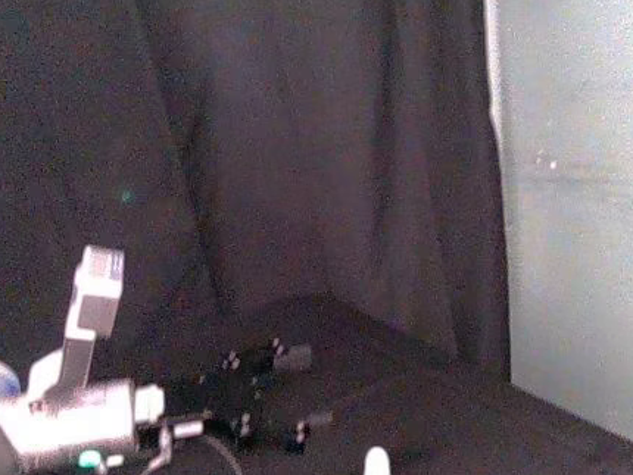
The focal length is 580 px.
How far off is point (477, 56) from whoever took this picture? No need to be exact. 0.89 m, roughly.
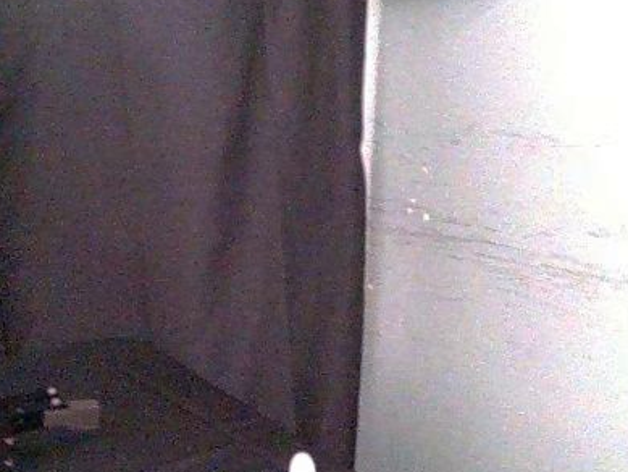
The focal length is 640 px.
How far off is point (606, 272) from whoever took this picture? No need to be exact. 0.68 m, roughly.
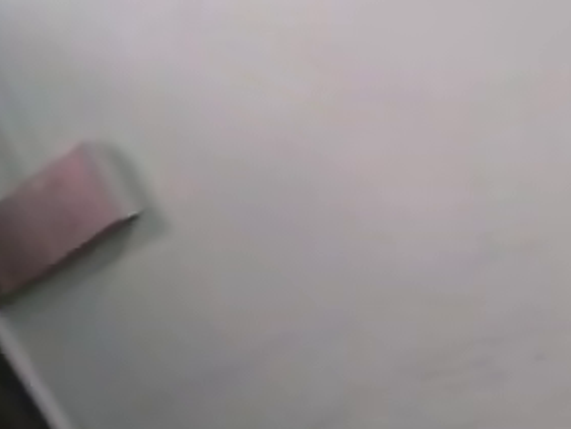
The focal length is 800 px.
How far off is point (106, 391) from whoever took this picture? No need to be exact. 0.93 m, roughly.
